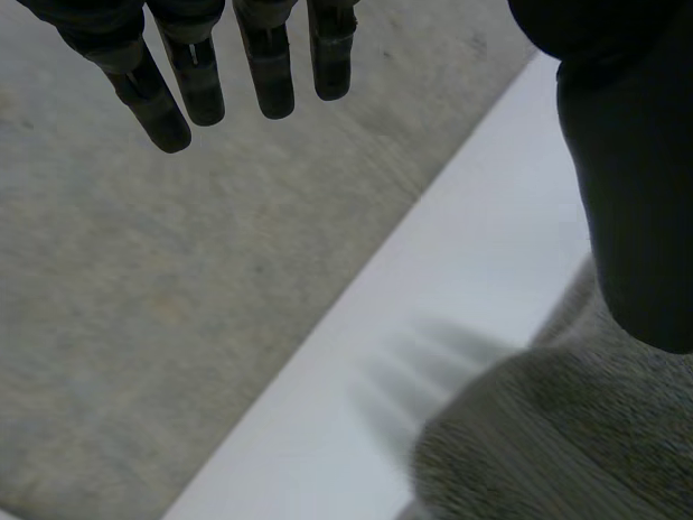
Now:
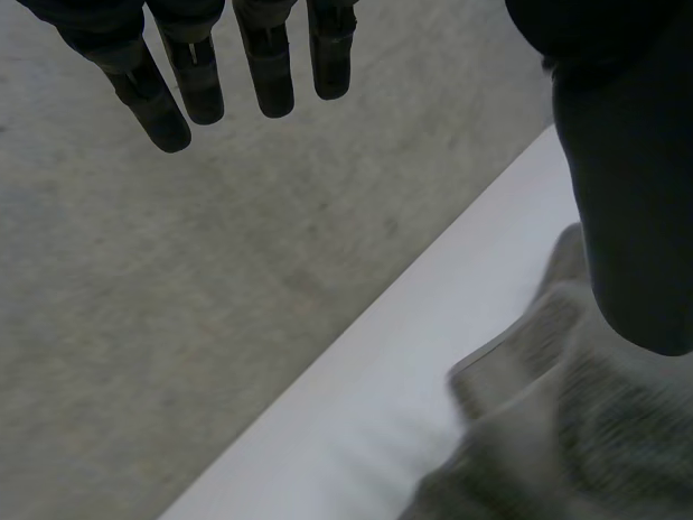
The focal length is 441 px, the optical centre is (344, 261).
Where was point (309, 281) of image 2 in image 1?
[392, 121]
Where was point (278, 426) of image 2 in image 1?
[384, 278]
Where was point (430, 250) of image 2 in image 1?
[529, 69]
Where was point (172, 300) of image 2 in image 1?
[243, 155]
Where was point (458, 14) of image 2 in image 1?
out of view
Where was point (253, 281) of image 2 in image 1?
[329, 126]
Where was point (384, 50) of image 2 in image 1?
out of view
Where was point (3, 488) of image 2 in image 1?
[112, 364]
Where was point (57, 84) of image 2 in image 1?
out of view
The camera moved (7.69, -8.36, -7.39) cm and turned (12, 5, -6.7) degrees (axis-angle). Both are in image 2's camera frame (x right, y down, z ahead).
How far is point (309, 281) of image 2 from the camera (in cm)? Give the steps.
In image 1: (392, 121)
Lens distortion: small
Corrected for the turn = (392, 121) rotated by (-12, -5, 6.7) degrees = (362, 222)
Disparity in y = 222 - 281 = -59 px
Pixels from centre = 222 - 261 = -39 px
Depth = (focal length * move down - pixels from centre * move ahead) / disparity = (441 * (-8.36) - (-39) * (-7.39)) / (-59) = (-3686.76 - 288.21) / (-59) = -3974.97 / (-59) = 67.4 cm
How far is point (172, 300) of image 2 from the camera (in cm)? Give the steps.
In image 1: (243, 155)
Lens distortion: small
Corrected for the turn = (243, 155) rotated by (-12, -5, 6.7) degrees = (213, 235)
Disparity in y = 235 - 300 = -65 px
Pixels from centre = 235 - 261 = -26 px
Depth = (focal length * move down - pixels from centre * move ahead) / disparity = (441 * (-8.36) - (-26) * (-7.39)) / (-65) = (-3686.76 - 192.14) / (-65) = -3878.9 / (-65) = 59.7 cm
